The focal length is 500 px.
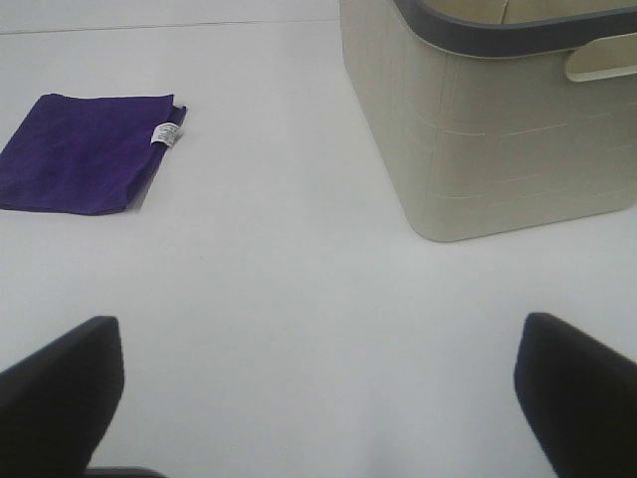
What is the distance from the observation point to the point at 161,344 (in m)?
0.38

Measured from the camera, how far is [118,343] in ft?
0.38

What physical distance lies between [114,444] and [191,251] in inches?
6.37

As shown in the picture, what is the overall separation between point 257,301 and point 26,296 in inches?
7.51

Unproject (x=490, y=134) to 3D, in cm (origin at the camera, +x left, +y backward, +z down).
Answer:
(-11.3, -33.0, -5.7)

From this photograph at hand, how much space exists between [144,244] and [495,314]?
303 mm

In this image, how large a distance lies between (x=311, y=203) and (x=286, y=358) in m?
0.16

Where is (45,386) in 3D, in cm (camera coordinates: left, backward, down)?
(4.8, -8.8, 2.9)

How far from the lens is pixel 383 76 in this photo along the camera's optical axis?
41.4cm

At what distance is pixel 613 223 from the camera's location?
448 mm

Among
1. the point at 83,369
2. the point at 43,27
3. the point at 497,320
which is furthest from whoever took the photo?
the point at 43,27

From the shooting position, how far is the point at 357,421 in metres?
0.34

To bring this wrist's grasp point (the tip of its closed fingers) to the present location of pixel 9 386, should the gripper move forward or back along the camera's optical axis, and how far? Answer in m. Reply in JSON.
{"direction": "back", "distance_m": 0.037}

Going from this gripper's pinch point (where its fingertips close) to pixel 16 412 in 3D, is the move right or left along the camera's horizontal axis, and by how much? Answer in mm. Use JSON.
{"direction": "left", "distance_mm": 48}

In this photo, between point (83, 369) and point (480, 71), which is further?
point (480, 71)

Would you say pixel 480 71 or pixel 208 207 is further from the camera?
pixel 208 207

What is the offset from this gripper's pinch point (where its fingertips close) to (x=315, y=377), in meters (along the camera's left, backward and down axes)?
(0.003, -0.243, 0.082)

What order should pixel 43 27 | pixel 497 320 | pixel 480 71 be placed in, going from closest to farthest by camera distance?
pixel 480 71 → pixel 497 320 → pixel 43 27

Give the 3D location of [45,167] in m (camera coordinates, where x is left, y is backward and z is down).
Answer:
(0.273, -0.502, -0.054)

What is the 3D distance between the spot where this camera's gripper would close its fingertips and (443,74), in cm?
22.8

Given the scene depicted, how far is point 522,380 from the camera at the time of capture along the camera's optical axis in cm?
12.0

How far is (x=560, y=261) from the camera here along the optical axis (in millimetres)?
423

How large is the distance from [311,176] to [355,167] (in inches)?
1.84

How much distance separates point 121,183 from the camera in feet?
1.58

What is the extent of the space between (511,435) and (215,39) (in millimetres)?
570

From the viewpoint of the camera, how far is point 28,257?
17.30 inches

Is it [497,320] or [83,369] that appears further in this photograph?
[497,320]
